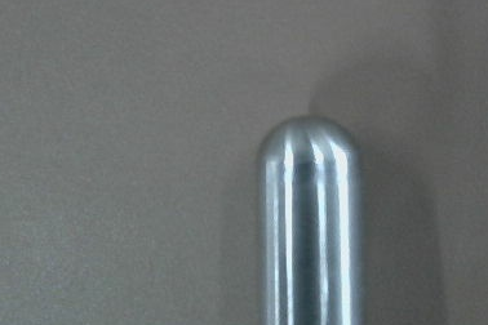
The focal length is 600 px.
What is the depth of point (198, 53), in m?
0.153
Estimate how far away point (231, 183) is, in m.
0.158
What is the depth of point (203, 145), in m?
0.157
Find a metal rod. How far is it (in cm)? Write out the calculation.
Position in the image: (307, 272)
Edge pixels: (264, 259), (360, 259)
Apparent size = 360 - 264 = 96 px
True size ≈ 2.3 cm
Distance = focal length × true size / apparent size = 600 × 2.3 / 96 = 14.4 cm
